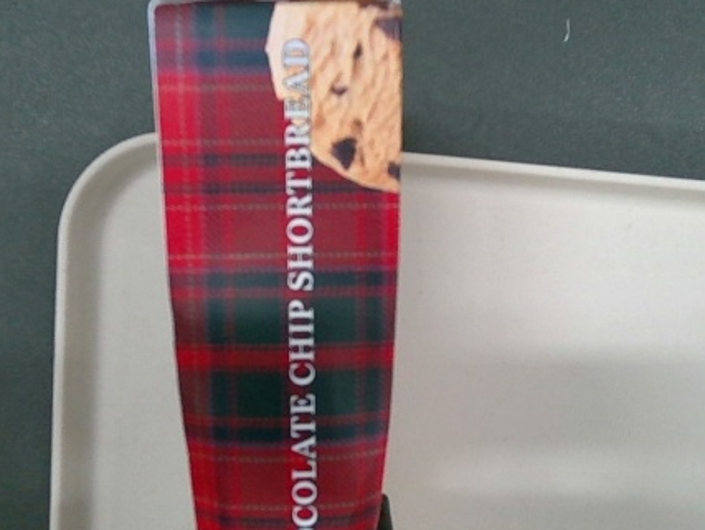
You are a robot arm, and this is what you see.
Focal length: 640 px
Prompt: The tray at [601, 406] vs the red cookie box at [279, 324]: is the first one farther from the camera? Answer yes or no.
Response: Yes.

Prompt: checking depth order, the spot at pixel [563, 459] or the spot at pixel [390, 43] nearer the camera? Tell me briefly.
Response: The spot at pixel [390, 43] is in front.

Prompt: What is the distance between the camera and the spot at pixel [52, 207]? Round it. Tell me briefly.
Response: That's 21 centimeters.

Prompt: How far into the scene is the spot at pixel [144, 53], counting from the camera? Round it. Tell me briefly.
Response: About 21 centimeters from the camera.

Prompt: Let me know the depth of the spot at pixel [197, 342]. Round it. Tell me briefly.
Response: Close to 10 centimeters.

